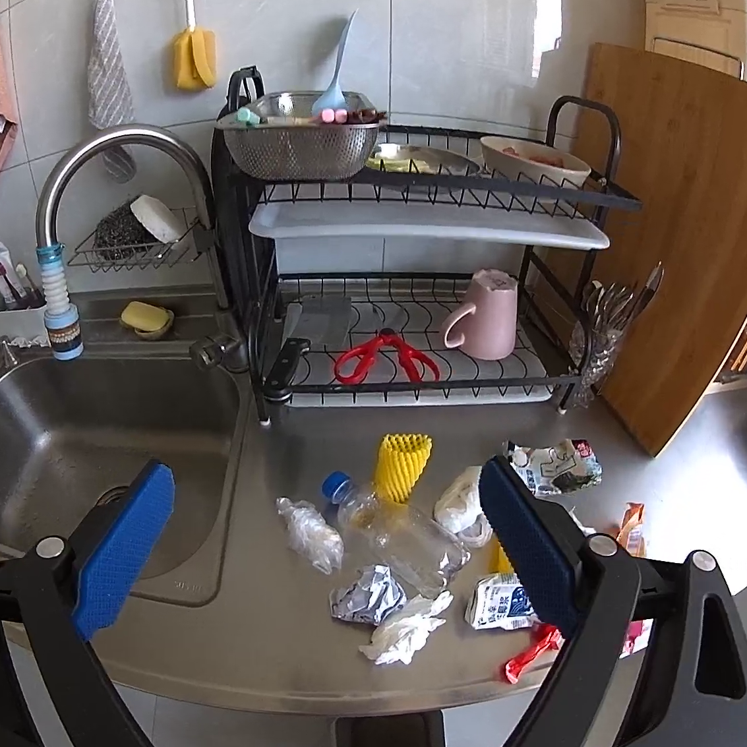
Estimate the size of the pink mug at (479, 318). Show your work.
Real size ≈ 11.9 cm
Opposite edges: (477, 359), (482, 270)
Size in the image = √((482 - 477)² + (359 - 270)²) = 89 px
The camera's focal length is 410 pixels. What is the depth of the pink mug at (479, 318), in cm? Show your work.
Depth = focal length × real size / size in the image = 410 × 11.9 / 89 = 54.8 cm
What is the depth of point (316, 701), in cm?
25.1
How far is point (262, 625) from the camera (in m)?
0.308
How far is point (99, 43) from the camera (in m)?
0.348
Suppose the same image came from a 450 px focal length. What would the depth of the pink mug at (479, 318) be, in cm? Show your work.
Depth = focal length × real size / size in the image = 450 × 11.9 / 89 = 60.2 cm
